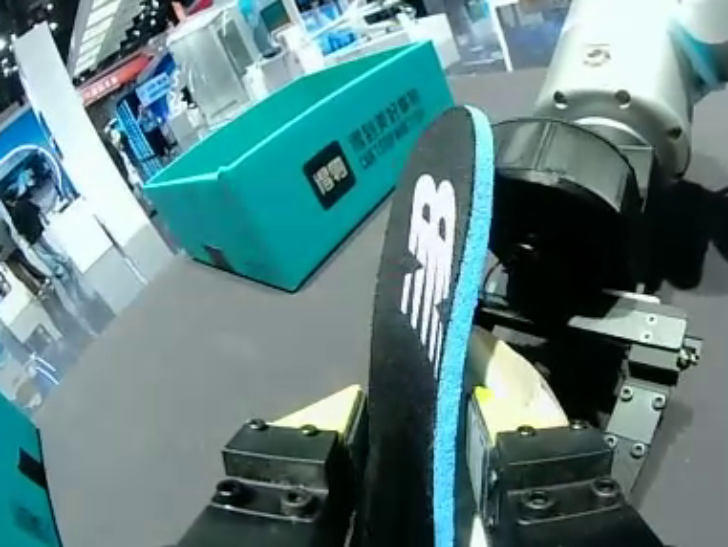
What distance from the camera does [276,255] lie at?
0.39 metres

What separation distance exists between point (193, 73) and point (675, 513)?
649.1cm

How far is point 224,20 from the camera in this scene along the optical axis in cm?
494.9

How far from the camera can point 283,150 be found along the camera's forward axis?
37.1 centimetres

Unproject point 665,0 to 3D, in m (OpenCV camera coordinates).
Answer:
(0.168, -0.158, 0.144)

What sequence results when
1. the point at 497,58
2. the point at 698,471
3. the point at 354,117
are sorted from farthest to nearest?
the point at 497,58 > the point at 354,117 > the point at 698,471

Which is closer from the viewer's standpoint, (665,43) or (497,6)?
(665,43)

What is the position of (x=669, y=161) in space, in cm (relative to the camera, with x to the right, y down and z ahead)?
(15.5, -5.6, 15.8)

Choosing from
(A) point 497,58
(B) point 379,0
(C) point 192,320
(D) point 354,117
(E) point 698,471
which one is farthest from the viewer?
(B) point 379,0

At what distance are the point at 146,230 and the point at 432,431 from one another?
533.3 centimetres

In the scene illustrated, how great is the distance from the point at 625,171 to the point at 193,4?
7.89 m

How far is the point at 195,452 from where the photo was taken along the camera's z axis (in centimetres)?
29.7

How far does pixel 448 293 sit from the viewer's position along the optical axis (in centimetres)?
9.5

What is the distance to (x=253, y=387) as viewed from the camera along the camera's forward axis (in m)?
0.33

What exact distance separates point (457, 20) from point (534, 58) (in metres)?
1.57

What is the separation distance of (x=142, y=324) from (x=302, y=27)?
5.58 metres

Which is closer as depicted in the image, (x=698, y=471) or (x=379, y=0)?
(x=698, y=471)

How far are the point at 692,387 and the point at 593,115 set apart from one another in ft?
0.53

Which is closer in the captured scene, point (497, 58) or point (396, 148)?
point (396, 148)

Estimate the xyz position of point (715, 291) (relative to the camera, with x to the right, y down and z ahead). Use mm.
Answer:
(227, 17, 191)

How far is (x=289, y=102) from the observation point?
0.68m

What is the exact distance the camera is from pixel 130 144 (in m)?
5.81

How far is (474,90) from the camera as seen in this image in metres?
0.68
